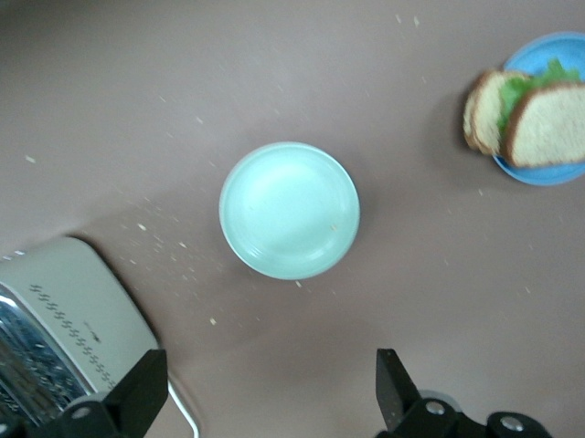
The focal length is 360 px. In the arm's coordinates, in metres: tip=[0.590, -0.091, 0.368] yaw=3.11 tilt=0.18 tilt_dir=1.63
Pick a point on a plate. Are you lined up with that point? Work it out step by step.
Plate: pixel (289, 203)
Spot straight below the gripper: (283, 198)
Gap right in the image ≈ 0.008 m
Gap up in the image ≈ -0.007 m
Image right, in the arm's axes = (cos(yaw), sin(yaw)) = (cos(3.11), sin(3.11)) = (-1.000, 0.032)
Image up, in the arm's axes = (-sin(yaw), cos(yaw)) = (-0.032, -1.000)
Move = gap right × image right + gap up × image up = 0.008 × (-1.000, 0.032) + (-0.007) × (-0.032, -1.000) = (-0.008, 0.007) m
Target = tip + move = (0.590, -0.091) + (-0.008, 0.007) = (0.582, -0.084) m
Distance to move = √((-0.008)² + 0.007²) = 0.011 m
Lined up (within 0.02 m)? 0.011 < 0.02, so yes
